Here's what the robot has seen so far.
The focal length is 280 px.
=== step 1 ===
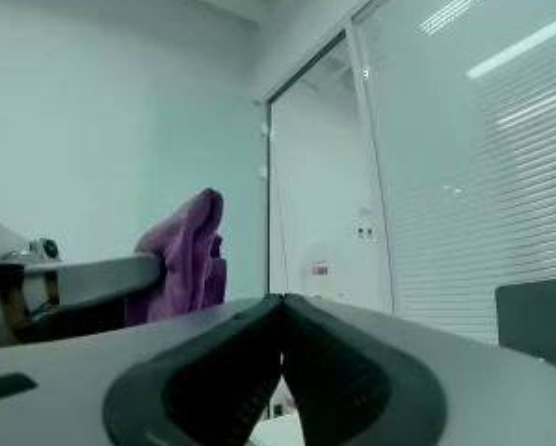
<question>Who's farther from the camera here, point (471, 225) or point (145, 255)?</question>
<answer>It would be point (471, 225).</answer>
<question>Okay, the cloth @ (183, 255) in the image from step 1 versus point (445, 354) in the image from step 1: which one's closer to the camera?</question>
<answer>It's point (445, 354) in the image from step 1.</answer>
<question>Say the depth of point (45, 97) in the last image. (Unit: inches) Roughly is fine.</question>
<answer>The depth is 51 inches.</answer>
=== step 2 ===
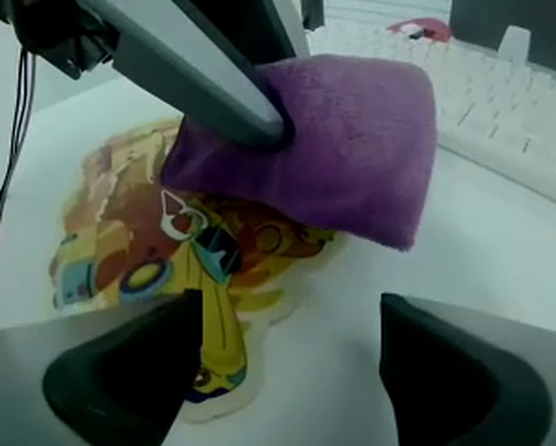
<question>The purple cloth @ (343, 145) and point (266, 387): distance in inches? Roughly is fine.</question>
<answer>Close to 4 inches.</answer>
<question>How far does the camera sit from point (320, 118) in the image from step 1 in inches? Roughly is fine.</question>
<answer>I'd estimate 83 inches.</answer>
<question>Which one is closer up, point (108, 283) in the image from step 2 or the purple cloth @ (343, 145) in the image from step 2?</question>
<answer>That would be the purple cloth @ (343, 145) in the image from step 2.</answer>
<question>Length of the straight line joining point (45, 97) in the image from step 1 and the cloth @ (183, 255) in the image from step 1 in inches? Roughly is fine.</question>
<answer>It's about 74 inches.</answer>
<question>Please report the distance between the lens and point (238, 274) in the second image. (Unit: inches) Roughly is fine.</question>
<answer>Maybe 6 inches.</answer>
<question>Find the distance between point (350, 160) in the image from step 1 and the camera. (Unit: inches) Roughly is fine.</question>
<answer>Its depth is about 81 inches.</answer>
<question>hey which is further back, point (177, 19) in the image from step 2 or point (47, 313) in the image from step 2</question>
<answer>My answer is point (47, 313) in the image from step 2.</answer>
